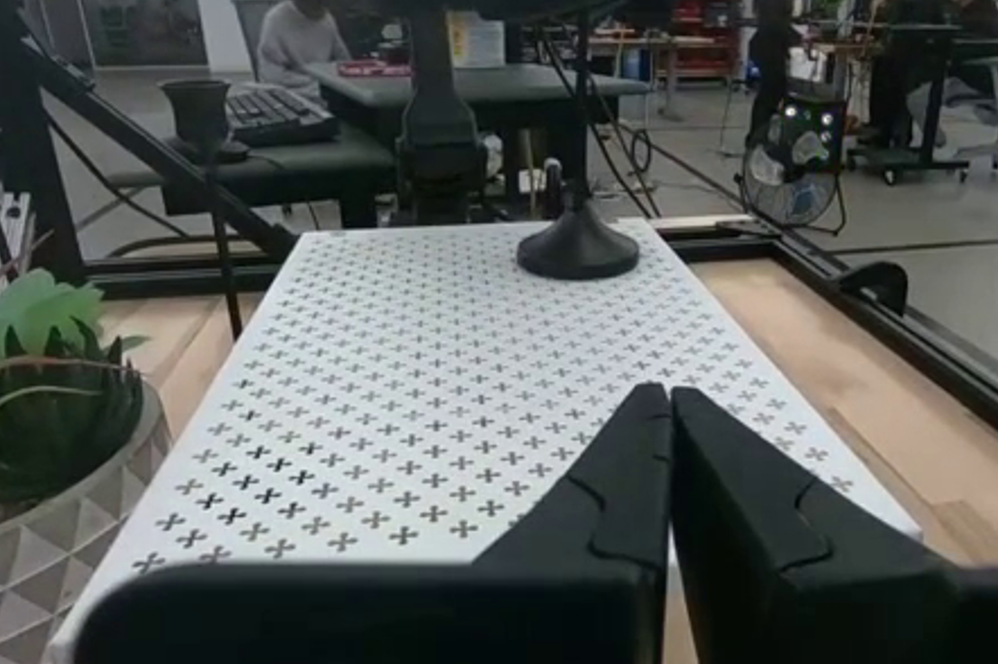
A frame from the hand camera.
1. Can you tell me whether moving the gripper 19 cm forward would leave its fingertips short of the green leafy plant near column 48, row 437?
no
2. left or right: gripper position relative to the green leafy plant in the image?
right
